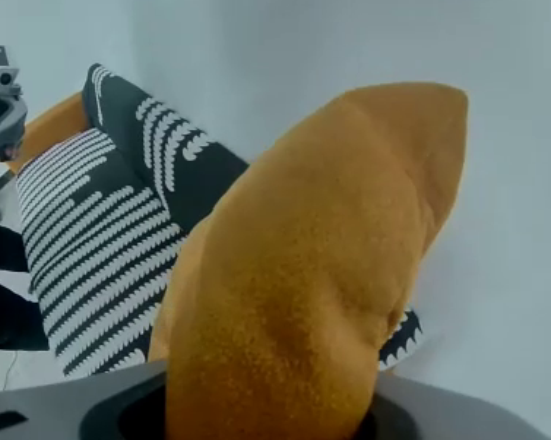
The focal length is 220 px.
How long would a straight line from the spot at (67, 114) to the spot at (86, 220) be in millimetres? Roughly is fine.

812

Is the spot at (67, 114) less than 2000 mm out from the lens? Reply YES or NO.

YES

How far is the spot at (50, 291) away from the spot at (168, 91) in millimetres? Roughly is fine.

644

From the camera, how far is the spot at (50, 291) in millimetres? Roughly is fine.

438

Give an estimate of the distance between the spot at (214, 100) and the spot at (100, 366). [millimetres] Roughly is fine.

612

What distance is the spot at (100, 366) from the camera at in millimetres? Roughly is fine.

356

Between the spot at (168, 91) and the spot at (86, 220), which is at greater depth?

spot at (86, 220)

